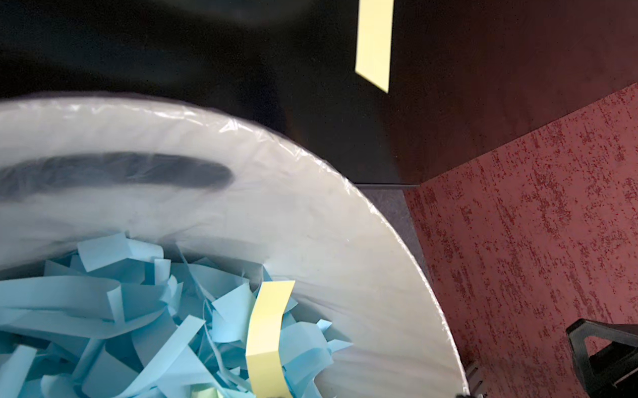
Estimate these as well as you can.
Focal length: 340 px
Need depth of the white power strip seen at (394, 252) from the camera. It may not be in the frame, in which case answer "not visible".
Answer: not visible
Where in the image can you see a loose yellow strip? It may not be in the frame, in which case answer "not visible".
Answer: (268, 334)
